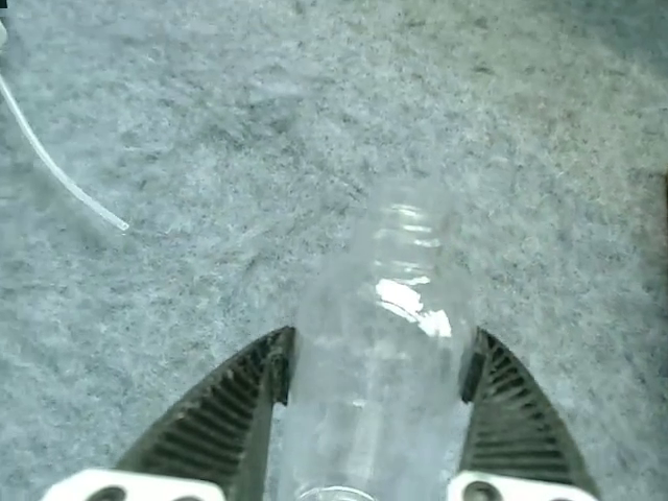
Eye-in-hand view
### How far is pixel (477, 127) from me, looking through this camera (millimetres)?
222 mm.

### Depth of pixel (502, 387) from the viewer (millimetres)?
104 mm.

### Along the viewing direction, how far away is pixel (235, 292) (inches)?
7.4 in.

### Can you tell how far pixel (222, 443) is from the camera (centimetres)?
8.6 cm.

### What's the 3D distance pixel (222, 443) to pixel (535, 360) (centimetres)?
14.6 cm.

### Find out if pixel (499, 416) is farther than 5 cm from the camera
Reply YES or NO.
YES.

